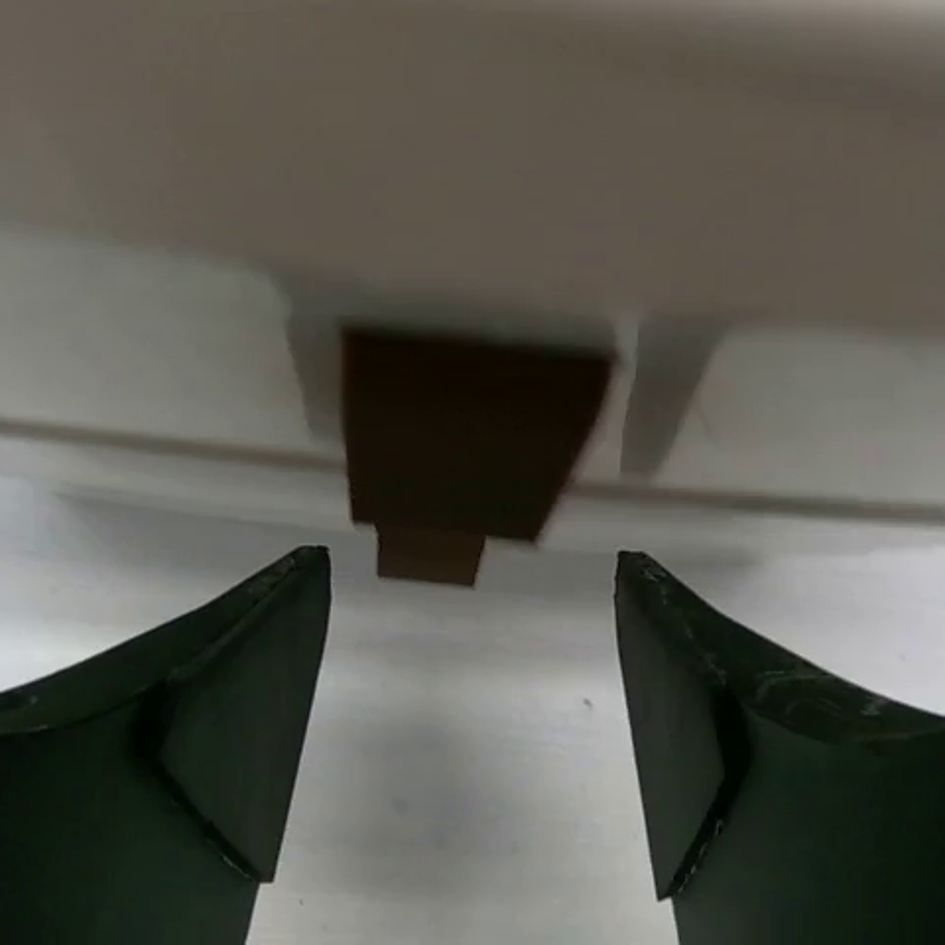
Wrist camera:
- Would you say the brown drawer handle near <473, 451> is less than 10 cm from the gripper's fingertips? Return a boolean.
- True
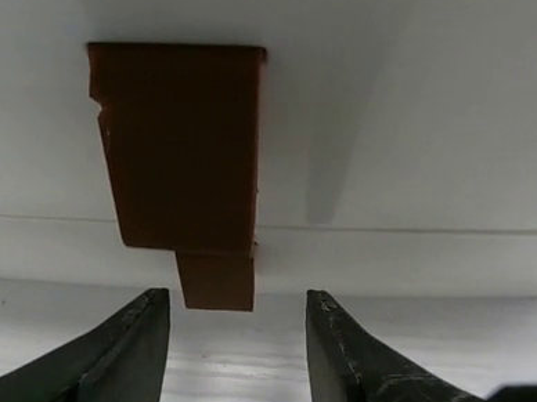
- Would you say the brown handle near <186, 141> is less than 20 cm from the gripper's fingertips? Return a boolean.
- True
